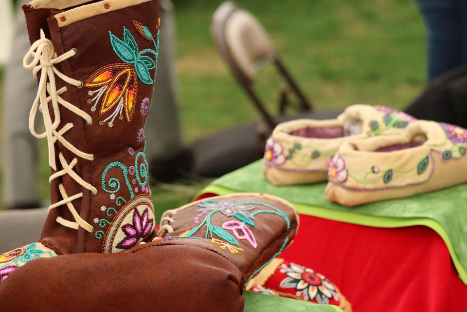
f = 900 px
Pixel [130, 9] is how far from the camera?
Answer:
It's roughly 91 cm from the lens.
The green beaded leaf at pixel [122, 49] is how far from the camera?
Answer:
It's roughly 91 cm from the lens.
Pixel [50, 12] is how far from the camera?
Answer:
It's roughly 88 cm from the lens.
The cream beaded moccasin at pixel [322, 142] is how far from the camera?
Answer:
It's roughly 131 cm from the lens.
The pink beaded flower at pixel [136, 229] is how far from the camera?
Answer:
It's roughly 95 cm from the lens.
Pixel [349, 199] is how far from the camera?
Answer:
It's roughly 123 cm from the lens.
